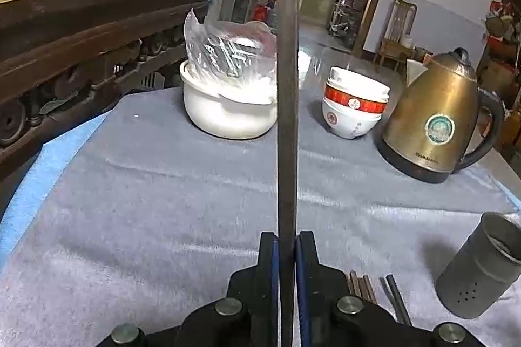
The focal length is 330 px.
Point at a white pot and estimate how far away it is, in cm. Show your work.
Pixel: (226, 118)
Endpoints: (183, 90), (267, 130)
Size in pixels = √((267 − 183)² + (130 − 90)²) = 93 px
Actual size ≈ 14.6 cm
Distance = focal length × actual size ÷ size in pixels = 330 × 14.6 ÷ 93 = 51.8 cm
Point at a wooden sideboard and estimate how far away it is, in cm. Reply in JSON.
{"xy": [43, 59], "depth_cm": 32.4}
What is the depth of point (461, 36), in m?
4.214
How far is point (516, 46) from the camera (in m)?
4.141
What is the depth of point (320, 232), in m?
0.382
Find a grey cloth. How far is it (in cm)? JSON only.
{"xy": [160, 208], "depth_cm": 34.6}
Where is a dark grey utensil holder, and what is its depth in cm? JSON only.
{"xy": [490, 262], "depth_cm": 27.2}
